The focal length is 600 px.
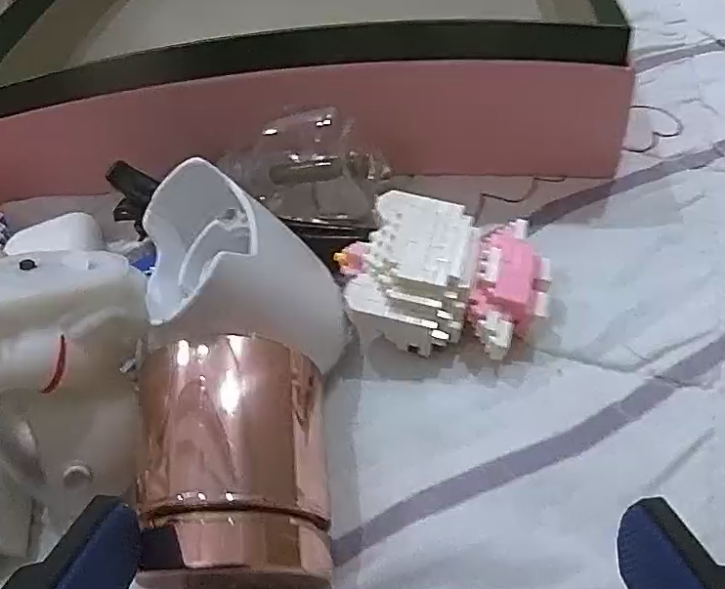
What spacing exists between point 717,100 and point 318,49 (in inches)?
6.76

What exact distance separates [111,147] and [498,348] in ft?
0.514

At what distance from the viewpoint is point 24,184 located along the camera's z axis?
226mm

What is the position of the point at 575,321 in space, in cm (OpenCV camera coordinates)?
(6.0, 0.7, 16.3)

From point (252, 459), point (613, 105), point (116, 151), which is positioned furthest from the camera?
point (116, 151)

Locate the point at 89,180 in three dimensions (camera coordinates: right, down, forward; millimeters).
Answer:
(-109, -47, 222)

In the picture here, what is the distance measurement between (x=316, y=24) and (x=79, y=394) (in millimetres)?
222

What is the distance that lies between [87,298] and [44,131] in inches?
4.43

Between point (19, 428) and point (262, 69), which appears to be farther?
point (262, 69)

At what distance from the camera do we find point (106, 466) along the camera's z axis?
132 mm

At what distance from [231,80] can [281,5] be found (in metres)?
0.148

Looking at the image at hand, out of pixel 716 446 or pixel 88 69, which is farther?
pixel 88 69

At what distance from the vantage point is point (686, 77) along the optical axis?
0.229 meters

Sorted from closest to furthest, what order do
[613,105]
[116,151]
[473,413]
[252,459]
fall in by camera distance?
[252,459] < [473,413] < [613,105] < [116,151]

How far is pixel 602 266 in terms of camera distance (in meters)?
0.174

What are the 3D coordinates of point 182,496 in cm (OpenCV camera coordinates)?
(-3.7, 4.0, 11.3)

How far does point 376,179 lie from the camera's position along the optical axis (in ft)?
0.619

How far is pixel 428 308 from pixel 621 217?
8.2 centimetres

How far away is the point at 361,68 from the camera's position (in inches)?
6.88

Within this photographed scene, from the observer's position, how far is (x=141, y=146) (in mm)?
207

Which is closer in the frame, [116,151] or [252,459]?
[252,459]

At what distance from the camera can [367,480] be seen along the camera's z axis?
144mm

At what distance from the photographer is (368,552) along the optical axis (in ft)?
0.434
